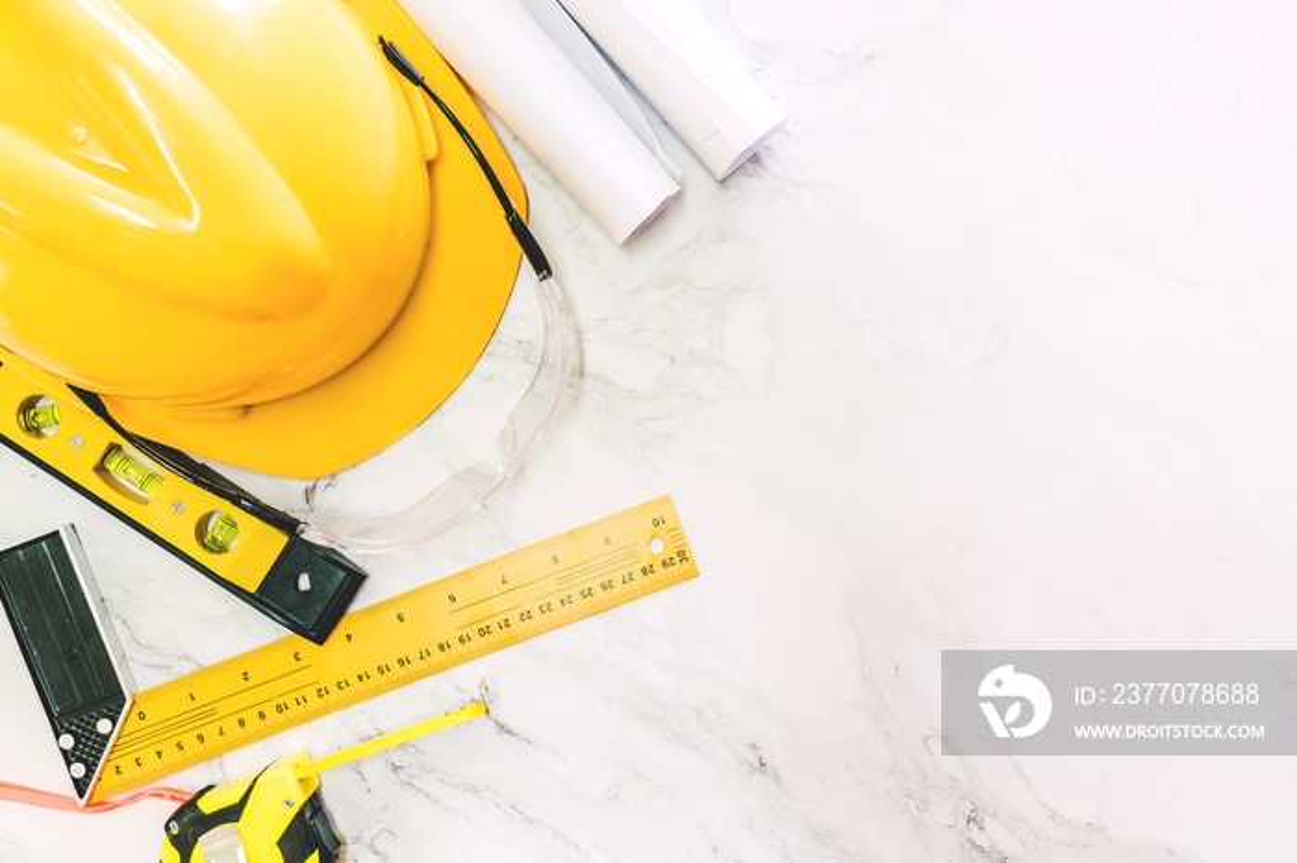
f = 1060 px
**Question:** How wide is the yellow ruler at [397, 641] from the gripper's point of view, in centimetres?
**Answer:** 3.9 centimetres

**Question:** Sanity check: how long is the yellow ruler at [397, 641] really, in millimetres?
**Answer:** 284 millimetres

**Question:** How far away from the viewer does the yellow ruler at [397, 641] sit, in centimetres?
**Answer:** 49.1 centimetres

